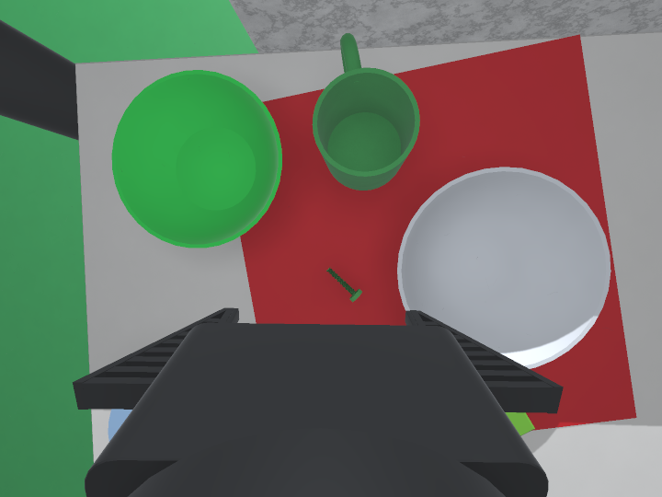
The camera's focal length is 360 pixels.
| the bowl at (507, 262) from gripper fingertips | 7.7 inches |
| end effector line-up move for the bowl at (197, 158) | left by 4.2 inches, then up by 2.3 inches |
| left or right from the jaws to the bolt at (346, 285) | right |
